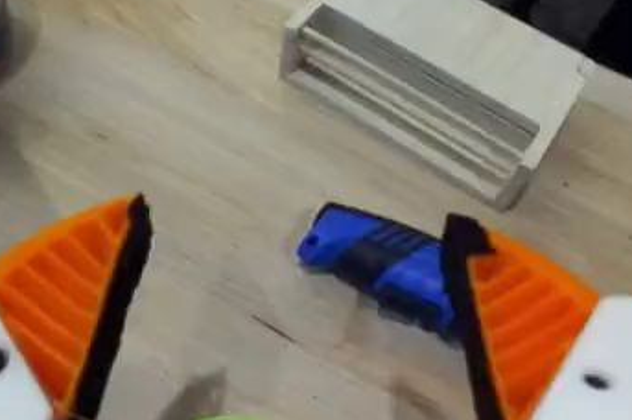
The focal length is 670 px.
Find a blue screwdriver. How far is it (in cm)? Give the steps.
Location: (384, 260)
Edges: (374, 299), (408, 225)
Size in the image = √((408 − 374)² + (299 − 225)²) = 81 px
Real size ≈ 4.7 cm
Distance from the camera = focal length × real size / size in the image = 670 × 4.7 / 81 = 38.9 cm
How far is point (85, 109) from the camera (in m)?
0.46
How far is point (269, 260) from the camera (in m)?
0.42
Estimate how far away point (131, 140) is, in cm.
45.0
